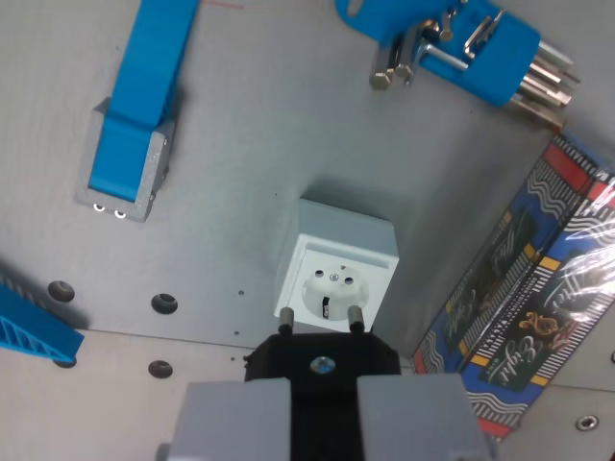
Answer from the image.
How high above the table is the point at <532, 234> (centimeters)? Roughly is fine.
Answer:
~4 cm
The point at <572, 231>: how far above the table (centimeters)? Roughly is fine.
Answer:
~6 cm
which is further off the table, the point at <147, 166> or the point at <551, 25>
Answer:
the point at <147, 166>
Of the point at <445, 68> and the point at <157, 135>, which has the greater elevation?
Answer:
the point at <157, 135>
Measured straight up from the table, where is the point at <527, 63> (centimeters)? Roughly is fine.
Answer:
~2 cm
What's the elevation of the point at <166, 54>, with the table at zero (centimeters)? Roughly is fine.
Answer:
~2 cm
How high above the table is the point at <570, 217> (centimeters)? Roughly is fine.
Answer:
~6 cm
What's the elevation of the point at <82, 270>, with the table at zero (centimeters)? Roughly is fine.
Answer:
~0 cm
